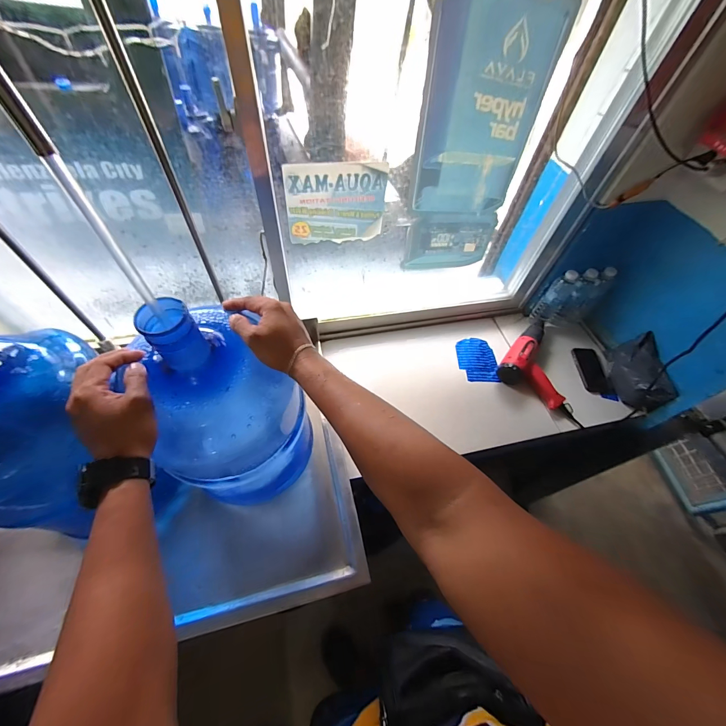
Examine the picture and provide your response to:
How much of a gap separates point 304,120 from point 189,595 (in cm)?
88.5

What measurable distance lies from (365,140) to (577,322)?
48.18 inches

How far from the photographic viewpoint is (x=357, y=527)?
666 mm

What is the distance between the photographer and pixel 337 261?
77.7 centimetres

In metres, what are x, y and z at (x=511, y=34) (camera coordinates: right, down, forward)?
(0.227, -0.502, 0.495)

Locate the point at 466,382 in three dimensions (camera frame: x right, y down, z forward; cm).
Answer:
(30.0, 5.8, 93.8)

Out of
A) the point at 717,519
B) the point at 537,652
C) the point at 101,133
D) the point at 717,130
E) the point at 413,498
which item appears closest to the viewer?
the point at 537,652

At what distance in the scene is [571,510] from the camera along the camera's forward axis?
1.535 meters

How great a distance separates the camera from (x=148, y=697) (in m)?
0.247

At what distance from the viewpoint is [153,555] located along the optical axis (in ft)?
1.048

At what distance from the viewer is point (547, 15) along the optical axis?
19.08 inches

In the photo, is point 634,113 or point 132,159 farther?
point 634,113

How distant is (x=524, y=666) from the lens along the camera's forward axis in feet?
0.685

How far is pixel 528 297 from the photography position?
1.025 m

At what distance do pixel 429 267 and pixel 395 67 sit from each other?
40.06 inches

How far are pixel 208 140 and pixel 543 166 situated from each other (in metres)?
0.870

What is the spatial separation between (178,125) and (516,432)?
0.999m

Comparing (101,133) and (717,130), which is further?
(717,130)

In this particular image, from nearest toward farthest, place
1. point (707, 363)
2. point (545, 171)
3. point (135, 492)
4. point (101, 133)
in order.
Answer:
point (135, 492), point (101, 133), point (707, 363), point (545, 171)

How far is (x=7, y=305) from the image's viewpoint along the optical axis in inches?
27.90

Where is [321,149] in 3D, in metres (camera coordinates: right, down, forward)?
(-0.073, -0.377, 0.573)

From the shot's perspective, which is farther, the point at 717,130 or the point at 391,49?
the point at 391,49

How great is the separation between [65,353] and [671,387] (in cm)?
127.3
